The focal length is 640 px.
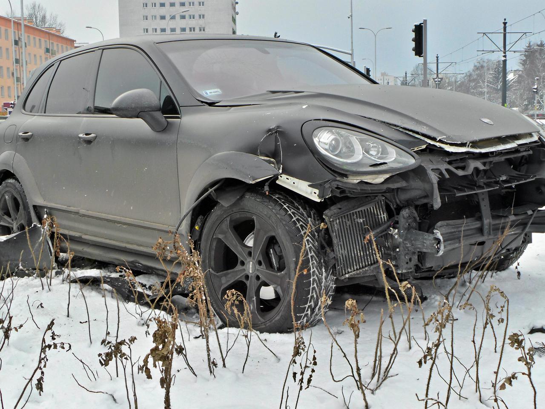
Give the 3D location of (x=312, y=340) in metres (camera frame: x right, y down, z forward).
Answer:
(0.20, 0.69, 3.23)

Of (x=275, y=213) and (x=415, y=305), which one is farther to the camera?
(x=415, y=305)

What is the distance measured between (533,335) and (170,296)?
1.81 meters

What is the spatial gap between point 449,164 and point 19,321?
2381 mm

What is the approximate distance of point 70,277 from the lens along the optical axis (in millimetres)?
4270

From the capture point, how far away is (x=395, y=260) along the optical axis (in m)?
3.10

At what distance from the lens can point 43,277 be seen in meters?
4.34

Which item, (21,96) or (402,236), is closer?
(402,236)

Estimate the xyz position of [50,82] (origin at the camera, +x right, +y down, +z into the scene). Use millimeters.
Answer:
(-1825, -1006, 5262)

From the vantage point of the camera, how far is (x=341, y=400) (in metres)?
2.55

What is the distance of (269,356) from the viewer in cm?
305

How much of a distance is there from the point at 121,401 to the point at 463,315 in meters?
1.96

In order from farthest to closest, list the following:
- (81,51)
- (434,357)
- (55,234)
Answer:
1. (81,51)
2. (55,234)
3. (434,357)

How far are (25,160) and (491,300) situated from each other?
11.9ft

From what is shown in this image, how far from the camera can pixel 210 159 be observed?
344 cm

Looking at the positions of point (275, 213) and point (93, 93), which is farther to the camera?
point (93, 93)

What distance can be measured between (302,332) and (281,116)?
1107mm

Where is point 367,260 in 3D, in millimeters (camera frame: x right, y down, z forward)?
(461, 270, 3115)

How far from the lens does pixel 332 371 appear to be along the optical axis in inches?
112

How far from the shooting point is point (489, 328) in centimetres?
330

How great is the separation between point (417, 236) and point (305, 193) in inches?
22.5

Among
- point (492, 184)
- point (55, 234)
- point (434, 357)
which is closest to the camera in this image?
point (434, 357)

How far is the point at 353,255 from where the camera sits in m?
3.10
